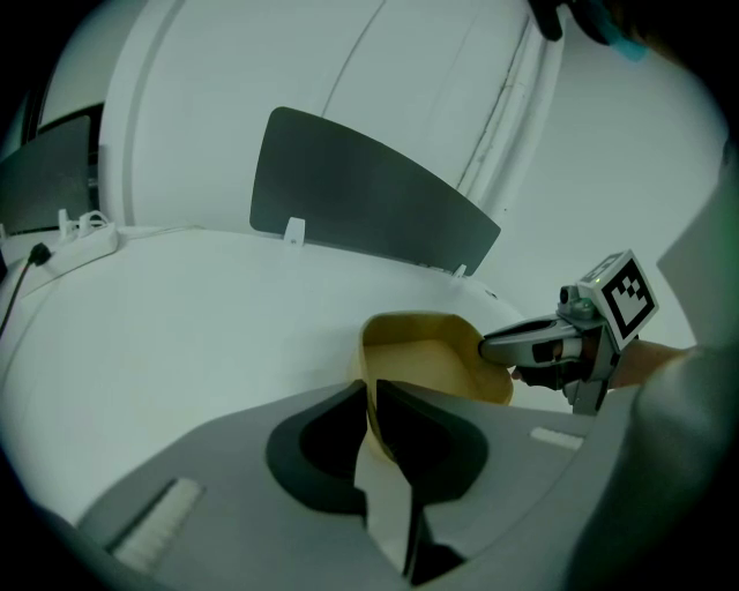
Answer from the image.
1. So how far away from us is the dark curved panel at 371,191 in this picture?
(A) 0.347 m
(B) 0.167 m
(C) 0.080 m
(A)
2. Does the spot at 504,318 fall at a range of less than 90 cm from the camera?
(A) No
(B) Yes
(B)
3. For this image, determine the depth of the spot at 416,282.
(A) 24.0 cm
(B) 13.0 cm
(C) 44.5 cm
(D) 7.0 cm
(C)
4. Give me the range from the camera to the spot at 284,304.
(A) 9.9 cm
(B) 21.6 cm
(B)
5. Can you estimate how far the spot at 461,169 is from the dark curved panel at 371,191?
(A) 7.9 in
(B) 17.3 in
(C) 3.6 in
(B)
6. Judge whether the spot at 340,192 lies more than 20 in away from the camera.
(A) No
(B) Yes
(A)
